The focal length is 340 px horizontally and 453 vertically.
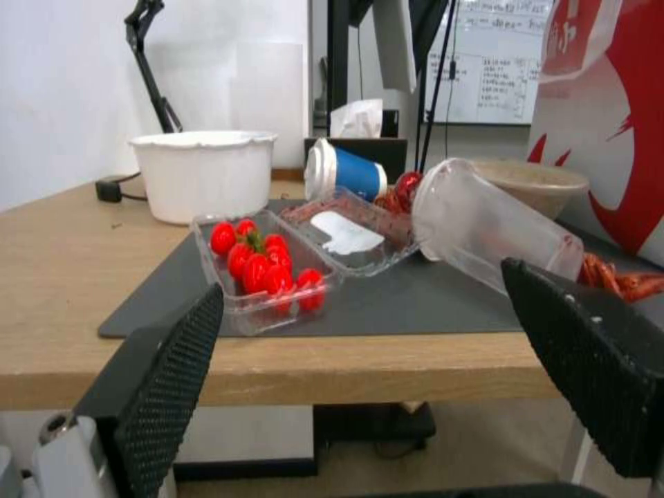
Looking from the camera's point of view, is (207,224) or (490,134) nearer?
(207,224)

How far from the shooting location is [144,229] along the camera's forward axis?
465mm

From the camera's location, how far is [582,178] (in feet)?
1.298

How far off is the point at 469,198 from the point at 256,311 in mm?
206

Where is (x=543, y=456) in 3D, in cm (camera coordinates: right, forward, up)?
(72.4, 115.6, -52.6)

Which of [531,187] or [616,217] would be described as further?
[616,217]

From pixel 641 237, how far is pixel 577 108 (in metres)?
0.157

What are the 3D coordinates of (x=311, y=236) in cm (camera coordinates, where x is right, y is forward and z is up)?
(-2.7, 39.0, 1.5)

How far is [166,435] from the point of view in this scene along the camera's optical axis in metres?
0.081

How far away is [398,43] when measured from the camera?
4.291 ft

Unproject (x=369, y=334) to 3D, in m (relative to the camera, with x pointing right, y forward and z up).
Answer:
(0.026, 0.256, -0.046)

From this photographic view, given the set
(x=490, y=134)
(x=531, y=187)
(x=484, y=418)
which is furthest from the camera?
(x=490, y=134)

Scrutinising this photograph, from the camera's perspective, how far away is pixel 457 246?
1.038ft

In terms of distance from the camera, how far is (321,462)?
43.85 inches

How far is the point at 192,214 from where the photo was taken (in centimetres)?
47.3

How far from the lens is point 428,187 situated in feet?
1.103

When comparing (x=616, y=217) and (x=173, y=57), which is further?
(x=173, y=57)

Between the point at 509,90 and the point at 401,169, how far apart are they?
91.79 inches

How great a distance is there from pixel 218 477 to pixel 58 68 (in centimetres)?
93.9

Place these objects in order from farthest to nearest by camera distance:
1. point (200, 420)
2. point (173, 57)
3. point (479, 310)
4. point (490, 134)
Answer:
point (490, 134), point (200, 420), point (173, 57), point (479, 310)

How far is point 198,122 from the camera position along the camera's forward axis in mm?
801

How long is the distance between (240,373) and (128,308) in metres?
0.131

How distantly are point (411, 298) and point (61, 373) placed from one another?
0.868 feet
